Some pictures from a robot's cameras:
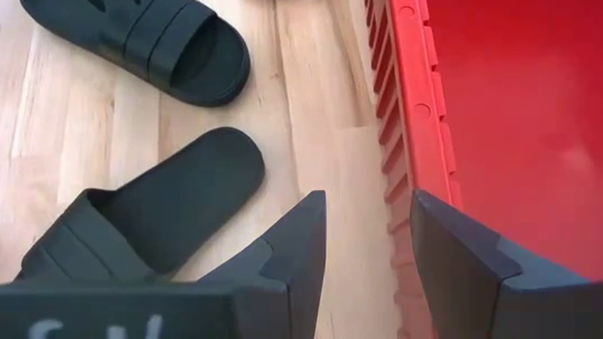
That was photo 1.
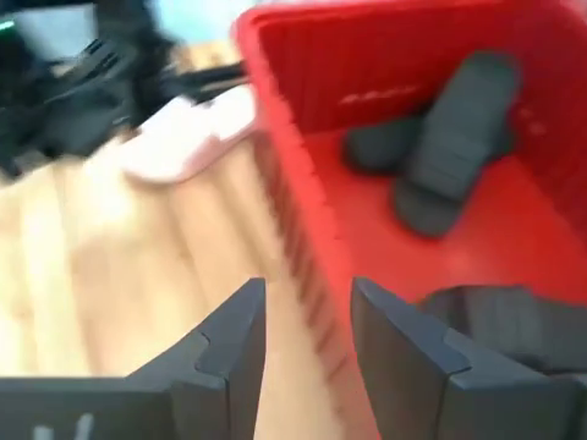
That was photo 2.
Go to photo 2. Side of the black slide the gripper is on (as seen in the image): left
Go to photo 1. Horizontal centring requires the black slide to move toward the right.
